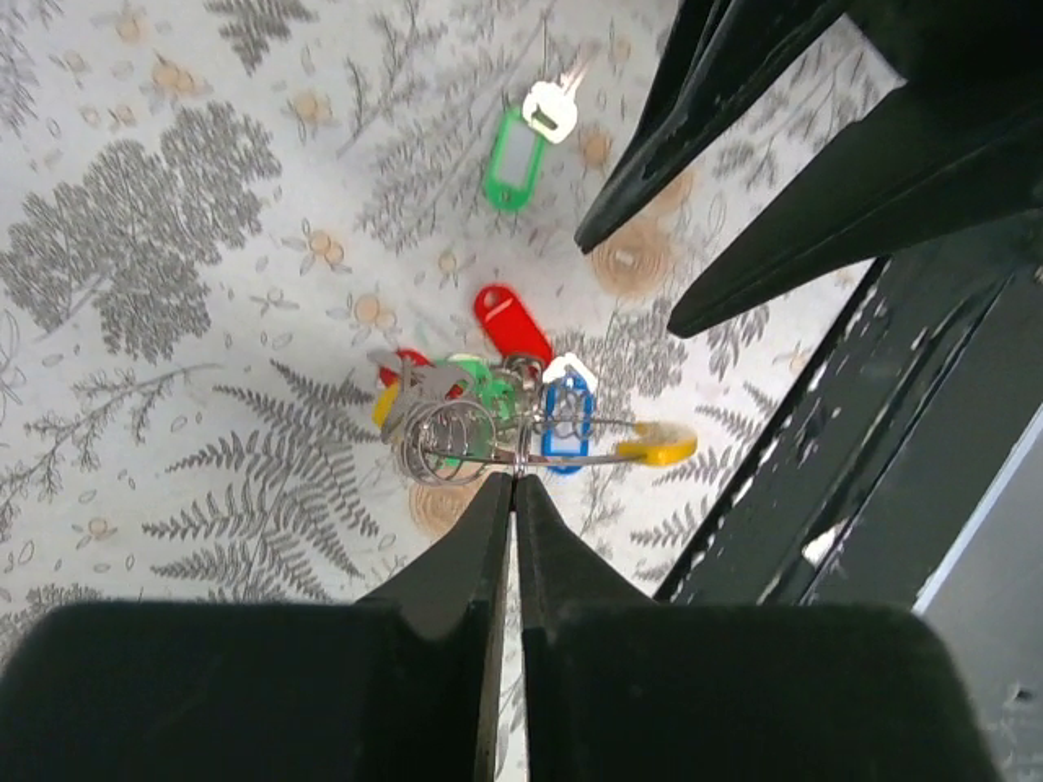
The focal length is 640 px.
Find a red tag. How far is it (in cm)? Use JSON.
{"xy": [501, 313], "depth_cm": 29.8}
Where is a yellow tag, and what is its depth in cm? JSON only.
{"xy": [668, 443], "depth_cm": 31.4}
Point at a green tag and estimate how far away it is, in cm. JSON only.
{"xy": [512, 171], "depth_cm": 29.6}
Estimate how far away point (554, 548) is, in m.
0.10
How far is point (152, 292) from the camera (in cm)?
27.9
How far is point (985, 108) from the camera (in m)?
0.10
